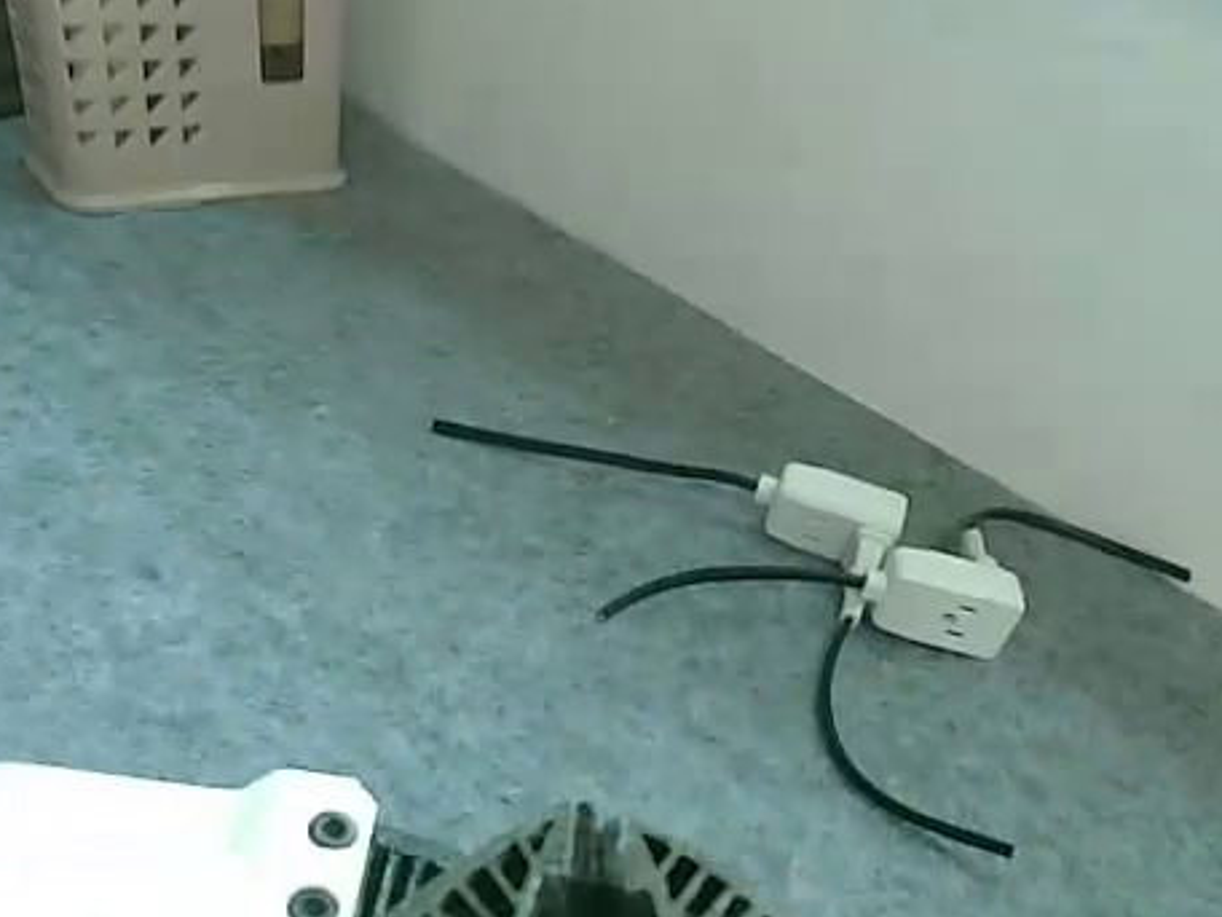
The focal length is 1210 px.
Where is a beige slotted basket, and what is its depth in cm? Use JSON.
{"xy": [178, 63], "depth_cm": 60.4}
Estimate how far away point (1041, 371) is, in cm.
55.0
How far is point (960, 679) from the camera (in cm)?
45.3
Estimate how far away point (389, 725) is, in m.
0.381
